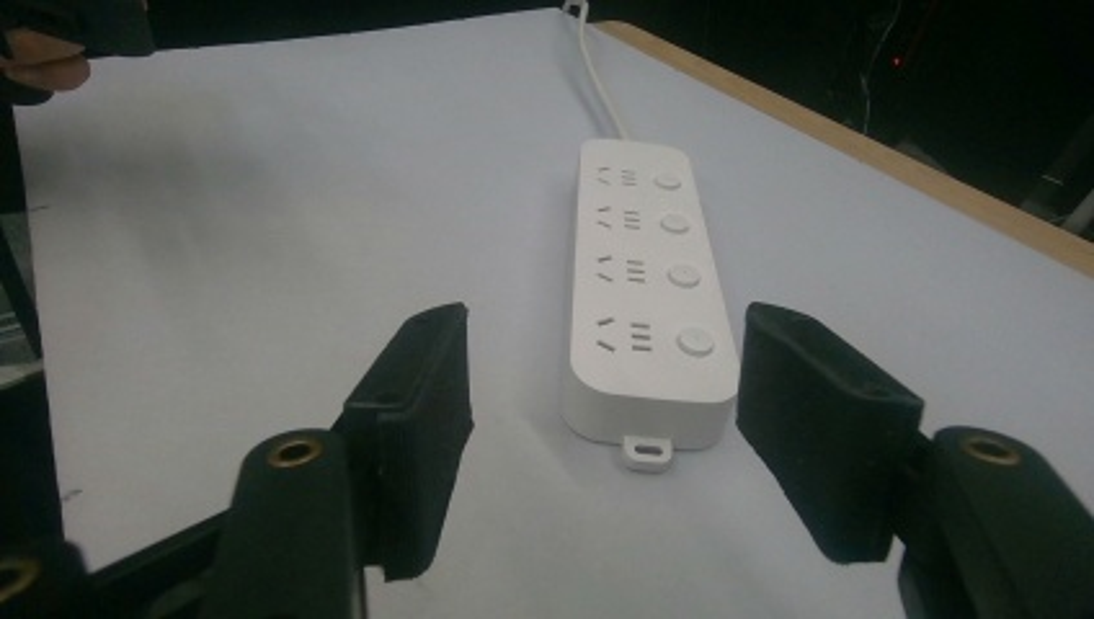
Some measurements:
The estimated width of the power strip is 66 mm.
